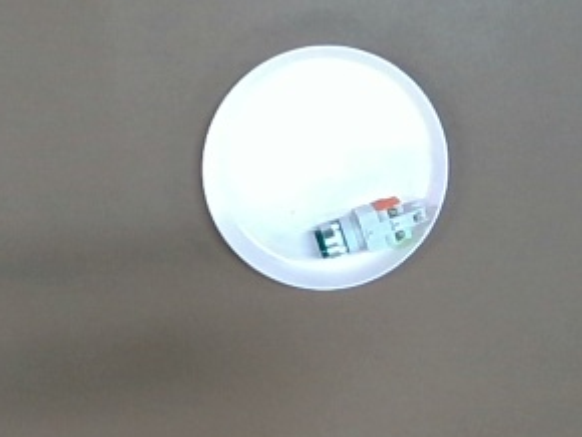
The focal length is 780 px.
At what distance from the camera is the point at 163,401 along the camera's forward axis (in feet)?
2.071

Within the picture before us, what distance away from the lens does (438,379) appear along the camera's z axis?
63.3cm

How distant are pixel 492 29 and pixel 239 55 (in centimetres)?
19.1

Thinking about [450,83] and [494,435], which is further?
[494,435]

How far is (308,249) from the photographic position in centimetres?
61.0

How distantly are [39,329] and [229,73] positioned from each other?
25.8 cm

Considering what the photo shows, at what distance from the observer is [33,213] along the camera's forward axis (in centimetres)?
60.7

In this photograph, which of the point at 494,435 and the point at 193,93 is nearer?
the point at 193,93

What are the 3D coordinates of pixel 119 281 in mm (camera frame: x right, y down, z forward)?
(-138, 51, 616)

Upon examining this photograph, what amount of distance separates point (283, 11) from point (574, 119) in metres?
0.236

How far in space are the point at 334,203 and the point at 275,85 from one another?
3.97 inches

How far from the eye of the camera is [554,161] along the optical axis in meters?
0.610

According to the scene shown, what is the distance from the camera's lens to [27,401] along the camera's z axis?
629 mm

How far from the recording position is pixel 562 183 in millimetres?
612

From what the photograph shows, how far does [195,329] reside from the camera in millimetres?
623

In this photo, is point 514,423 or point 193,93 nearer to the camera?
point 193,93

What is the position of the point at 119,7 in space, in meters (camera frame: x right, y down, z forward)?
(-0.131, -0.162, 0.586)
